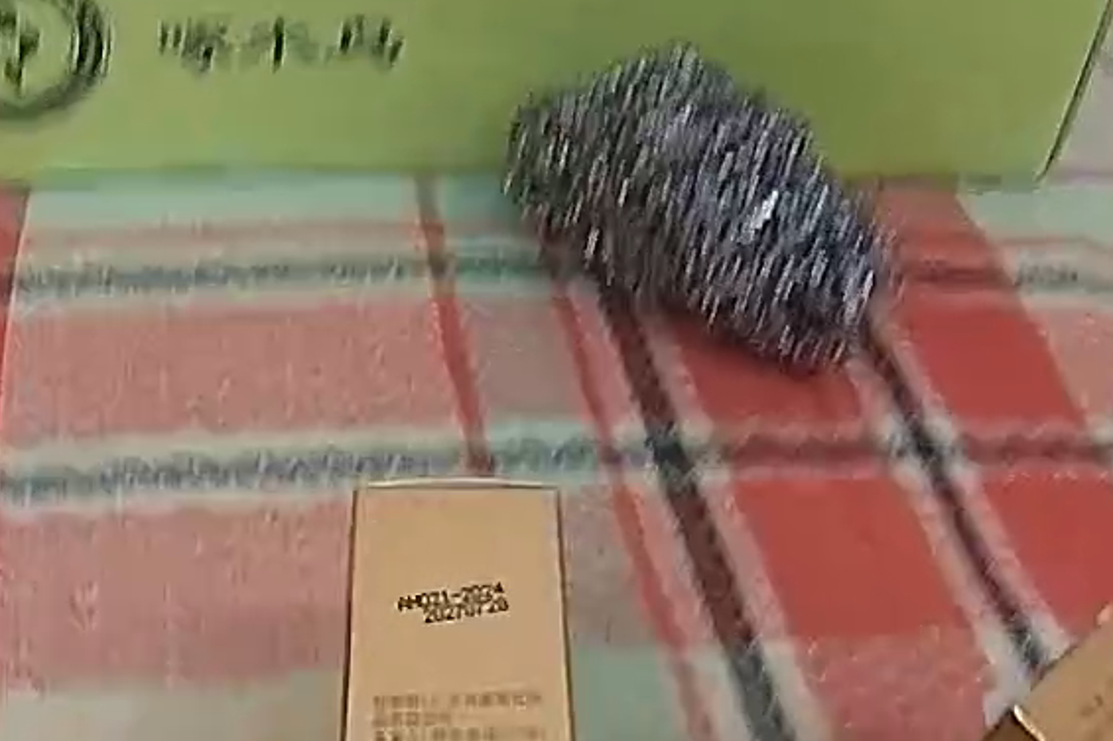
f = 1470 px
Question: The gripper's maximum opening is 9 centimetres. Is the steel scourer too wide to go between the fingers? Reply YES or NO.
Answer: NO

Question: The steel scourer stays where it is. Does the green box at x=422, y=12 need to be moved left or right to reach it?
Answer: Right

Question: Should the steel scourer go down or up in the frame in order to reach the green box at x=422, y=12?
Answer: Up

